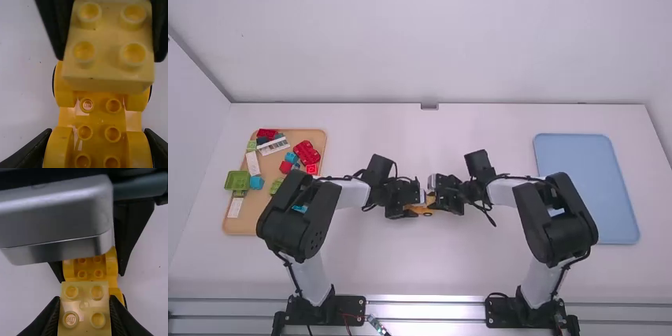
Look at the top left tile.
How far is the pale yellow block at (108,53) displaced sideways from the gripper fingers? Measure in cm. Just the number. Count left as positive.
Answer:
-0.4
